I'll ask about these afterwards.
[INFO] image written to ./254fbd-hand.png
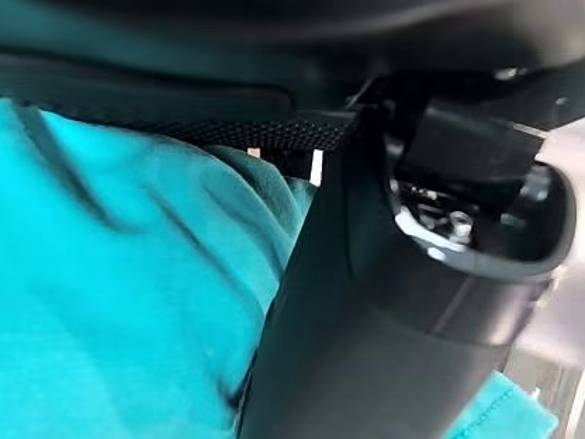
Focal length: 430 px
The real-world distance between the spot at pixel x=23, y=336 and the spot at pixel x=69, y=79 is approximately 5.8 centimeters.
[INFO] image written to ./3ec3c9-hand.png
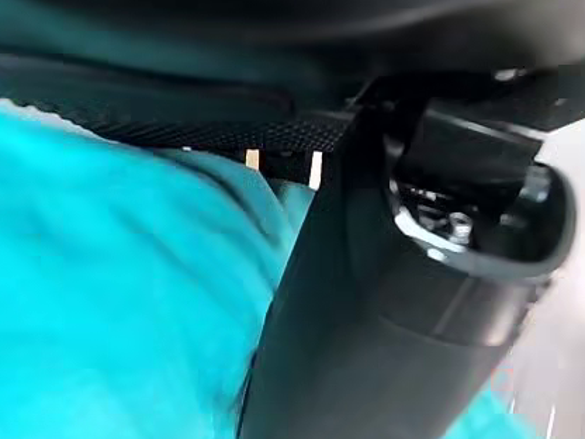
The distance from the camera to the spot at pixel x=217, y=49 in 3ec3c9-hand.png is 6.3 centimeters.
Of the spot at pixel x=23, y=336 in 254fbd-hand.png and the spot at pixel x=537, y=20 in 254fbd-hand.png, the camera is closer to the spot at pixel x=537, y=20 in 254fbd-hand.png.
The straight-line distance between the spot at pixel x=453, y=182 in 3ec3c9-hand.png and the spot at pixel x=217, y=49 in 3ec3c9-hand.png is 4.7 centimeters.
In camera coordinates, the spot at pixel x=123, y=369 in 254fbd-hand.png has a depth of 8.9 centimeters.
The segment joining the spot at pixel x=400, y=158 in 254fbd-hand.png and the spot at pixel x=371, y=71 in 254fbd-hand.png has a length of 1.6 centimeters.
